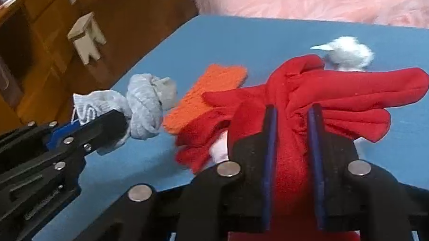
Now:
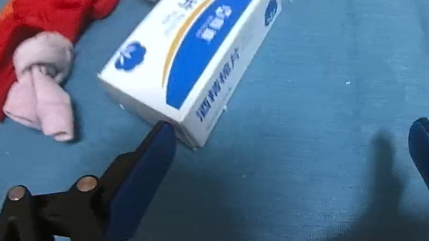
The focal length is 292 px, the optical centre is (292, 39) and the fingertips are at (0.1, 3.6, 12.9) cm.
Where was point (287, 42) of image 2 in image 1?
[394, 151]
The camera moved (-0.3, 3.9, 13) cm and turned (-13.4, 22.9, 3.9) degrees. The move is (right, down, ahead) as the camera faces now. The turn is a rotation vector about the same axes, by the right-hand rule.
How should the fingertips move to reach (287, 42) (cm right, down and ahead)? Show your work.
In image 1: (394, 151)
Lens distortion: too large to triangulate
Depth ≈ 17.5 cm
Right of the camera = (x − centre x) × depth ÷ focal length = (287 − 292) × 17.5 ÷ 292 = -0.3 cm
Down from the camera = (y − centre y) × depth ÷ focal length = (42 − 39) × 17.5 ÷ 292 = 0.2 cm
From the fingertips = (right, down, depth) − fingertips = (-0.3, 0.2, 17.5) − (0.1, 3.6, 12.9) = (-0.4, -3.4, 4.6) cm
Between the fingers? no
